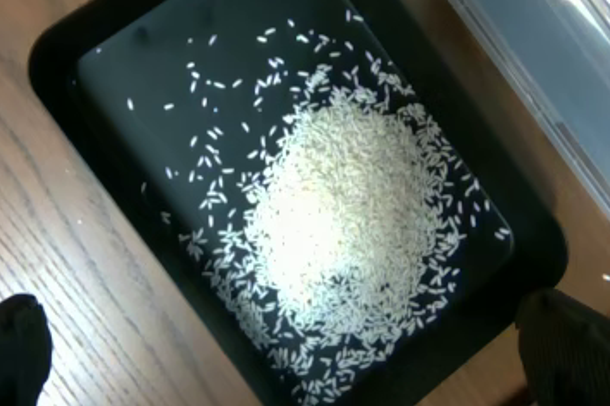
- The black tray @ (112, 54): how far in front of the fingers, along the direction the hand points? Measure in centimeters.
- 23.5 cm or so.
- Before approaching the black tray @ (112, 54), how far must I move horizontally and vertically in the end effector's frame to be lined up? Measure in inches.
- It's 3.8 in to the left and 1.3 in down in the gripper's frame.
